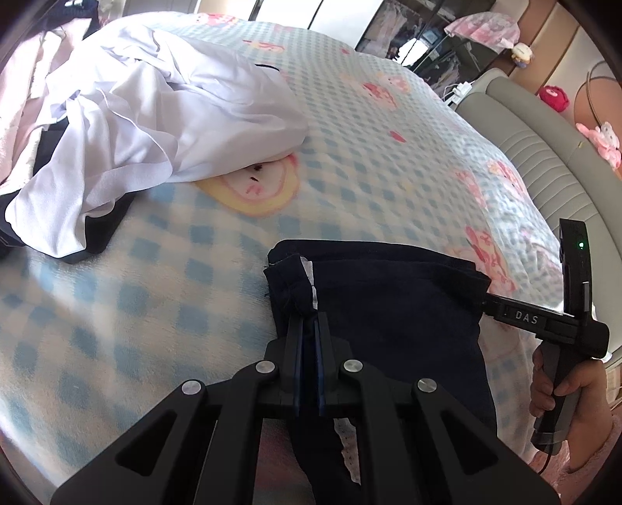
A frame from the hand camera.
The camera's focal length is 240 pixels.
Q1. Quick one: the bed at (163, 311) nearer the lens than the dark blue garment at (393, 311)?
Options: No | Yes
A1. Yes

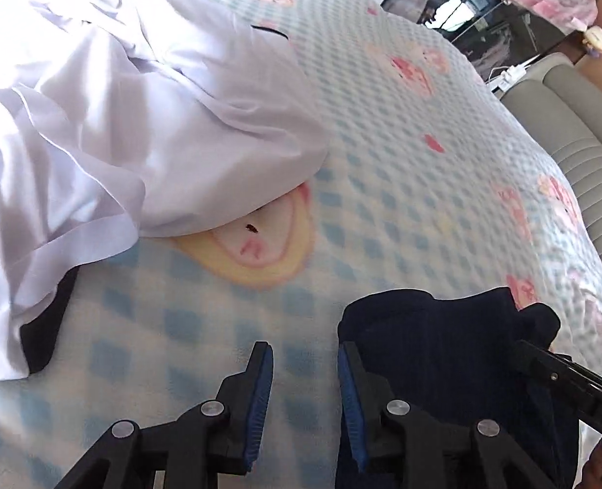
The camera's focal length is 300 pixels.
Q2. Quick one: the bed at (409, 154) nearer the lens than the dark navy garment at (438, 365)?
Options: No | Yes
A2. No

